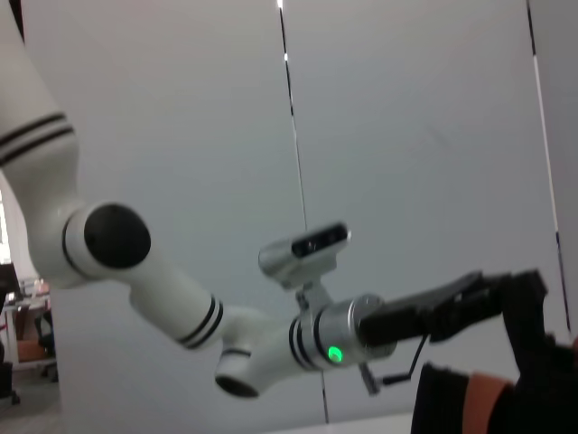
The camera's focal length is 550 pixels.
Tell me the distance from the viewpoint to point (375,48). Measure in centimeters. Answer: 89.0 centimeters
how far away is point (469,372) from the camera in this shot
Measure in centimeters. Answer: 90.3 centimeters
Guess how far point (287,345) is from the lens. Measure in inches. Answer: 20.5 inches
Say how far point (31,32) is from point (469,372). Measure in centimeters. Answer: 87.5 centimeters
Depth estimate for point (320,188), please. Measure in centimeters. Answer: 88.4 centimeters
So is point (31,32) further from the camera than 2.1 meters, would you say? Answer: No
